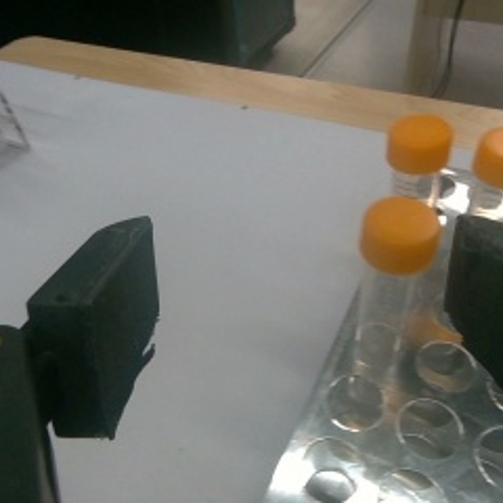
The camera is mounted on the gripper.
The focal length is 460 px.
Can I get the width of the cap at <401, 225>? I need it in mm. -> approximately 20 millimeters
